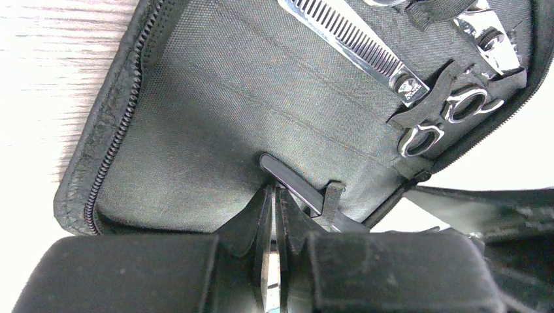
Ranking the point at (135, 50) and the point at (421, 195) by depth, the farther comes out as the point at (421, 195).
Ranking the point at (347, 220) and the point at (252, 26) by depth, the farther comes out as the point at (347, 220).
In camera coordinates, the point at (84, 180) has a depth of 9.8 cm.
The 3D distance between the point at (421, 195) and the point at (252, 26) comes to 17.1 cm.
By my estimate, the point at (234, 43) is 9.2 cm from the camera.
The camera sees the point at (191, 122) at a depth of 10.4 cm.
